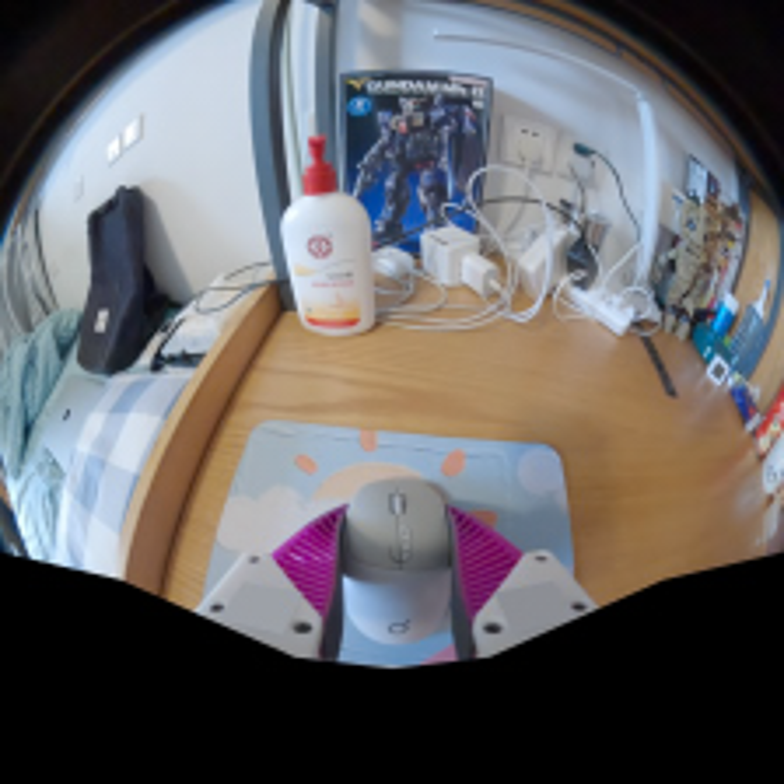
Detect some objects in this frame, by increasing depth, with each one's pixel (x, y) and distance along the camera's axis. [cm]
blue mouse pad: [288, 474]; 21.8 cm
white pump bottle: [327, 232]; 22.4 cm
white power adapter: [533, 260]; 30.9 cm
white power strip: [610, 313]; 31.4 cm
white power adapter: [477, 274]; 34.2 cm
white power adapter: [442, 253]; 34.7 cm

